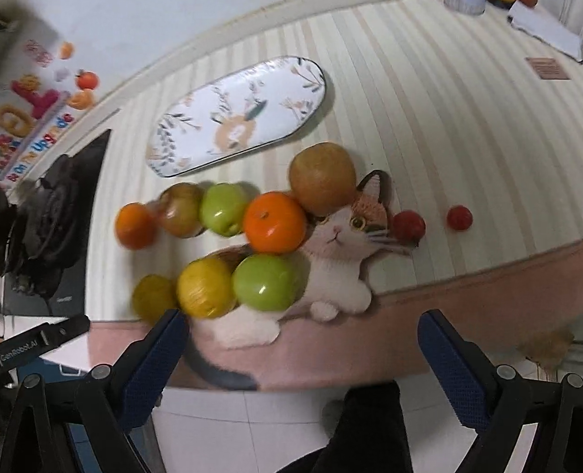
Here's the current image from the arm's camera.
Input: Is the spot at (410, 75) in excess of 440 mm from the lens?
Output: No.
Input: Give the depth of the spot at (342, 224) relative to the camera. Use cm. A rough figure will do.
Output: I'd say 29 cm.
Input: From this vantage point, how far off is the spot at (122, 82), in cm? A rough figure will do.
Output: About 48 cm from the camera.
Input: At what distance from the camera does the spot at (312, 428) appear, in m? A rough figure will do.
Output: 0.91 m.
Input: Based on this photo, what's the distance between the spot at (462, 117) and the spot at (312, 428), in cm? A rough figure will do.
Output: Estimated: 110 cm.
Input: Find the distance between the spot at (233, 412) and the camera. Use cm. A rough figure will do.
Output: It's roughly 103 cm from the lens.
